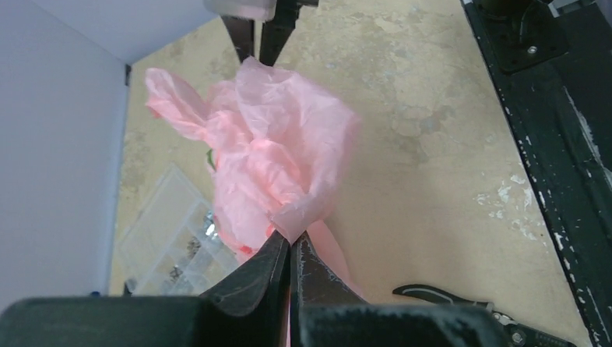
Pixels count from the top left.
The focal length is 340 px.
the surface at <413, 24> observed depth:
49.9 centimeters
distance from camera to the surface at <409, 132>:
44.8 centimeters
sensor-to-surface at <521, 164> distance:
37.6 centimeters
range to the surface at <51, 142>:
63.9 centimeters
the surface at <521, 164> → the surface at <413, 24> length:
25.9 centimeters
